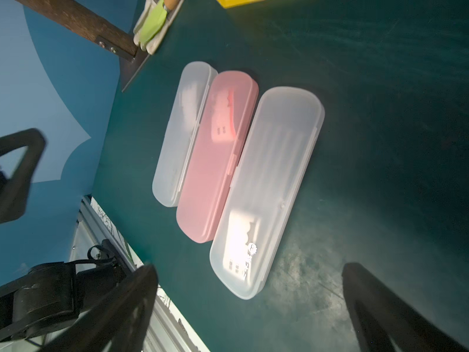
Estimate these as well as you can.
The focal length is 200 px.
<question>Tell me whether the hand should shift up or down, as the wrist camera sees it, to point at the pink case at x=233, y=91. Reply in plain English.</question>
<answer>To be aimed dead at the pink case, I should move in my camera view up.</answer>
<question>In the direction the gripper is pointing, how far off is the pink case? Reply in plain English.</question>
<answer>The approach depth from the fingertips to the pink case is about 8.4 in.</answer>
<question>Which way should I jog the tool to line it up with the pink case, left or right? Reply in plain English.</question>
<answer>The pink case is positioned to the gripper's left.</answer>
